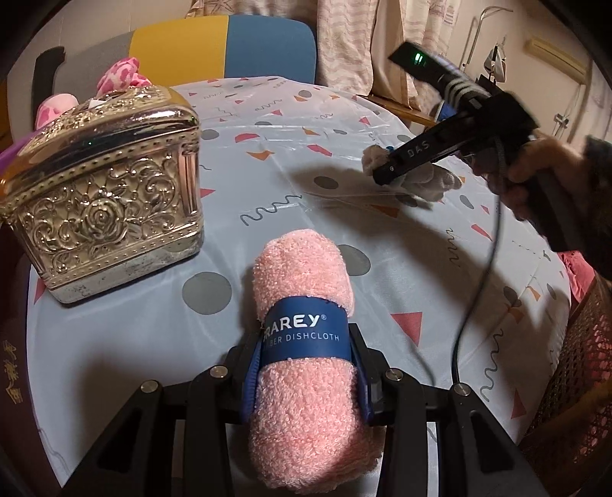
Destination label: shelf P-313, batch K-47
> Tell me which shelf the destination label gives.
P-313
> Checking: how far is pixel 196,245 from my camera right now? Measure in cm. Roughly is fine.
Close to 14 cm.
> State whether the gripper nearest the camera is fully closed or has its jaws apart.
Jaws apart
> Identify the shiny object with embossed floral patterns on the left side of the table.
It is an ornate metallic box.
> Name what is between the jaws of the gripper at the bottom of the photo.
A rolled pink dishcloth
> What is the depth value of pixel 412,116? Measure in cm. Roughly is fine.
It's about 77 cm away.
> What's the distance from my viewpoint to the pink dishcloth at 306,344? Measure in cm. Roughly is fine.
I'd say 8 cm.
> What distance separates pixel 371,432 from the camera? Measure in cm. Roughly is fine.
About 6 cm.
